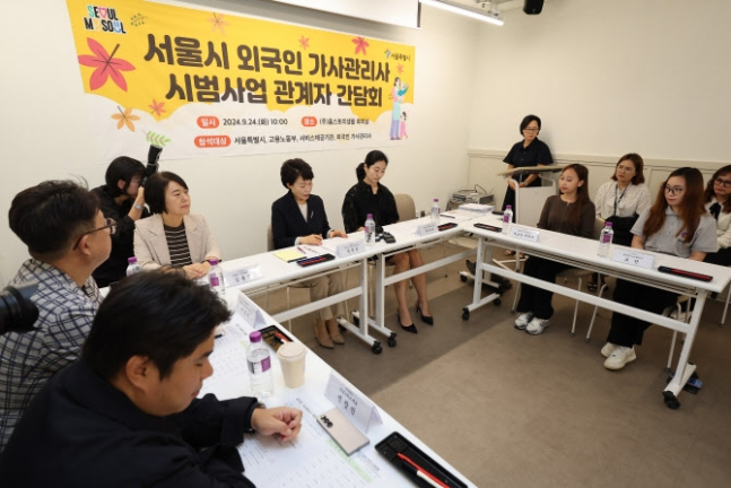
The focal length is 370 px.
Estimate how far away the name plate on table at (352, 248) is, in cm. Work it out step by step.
Opposite edges: (335, 252), (364, 244)
Actual size ≈ 18.6 cm
Size in pixels = √((364 - 335)² + (252 - 244)²) = 30 px
Depth = focal length × actual size / size in pixels = 370 × 18.6 / 30 = 229.4 cm
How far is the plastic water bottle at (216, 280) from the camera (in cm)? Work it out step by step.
Opposite edges: (215, 258), (220, 296)
Actual size ≈ 18.7 cm
Size in pixels = √((220 - 215)² + (296 - 258)²) = 38 px
Depth = focal length × actual size / size in pixels = 370 × 18.7 / 38 = 182.1 cm
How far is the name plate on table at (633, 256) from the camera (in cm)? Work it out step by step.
Opposite edges: (611, 253), (655, 262)
Actual size ≈ 25.9 cm
Size in pixels = √((655 - 611)² + (262 - 253)²) = 45 px
Depth = focal length × actual size / size in pixels = 370 × 25.9 / 45 = 213.0 cm
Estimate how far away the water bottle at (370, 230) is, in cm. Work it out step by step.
Opposite edges: (369, 213), (369, 244)
Actual size ≈ 20.6 cm
Size in pixels = 244 - 213 = 31 px
Depth = focal length × actual size / size in pixels = 370 × 20.6 / 31 = 245.9 cm
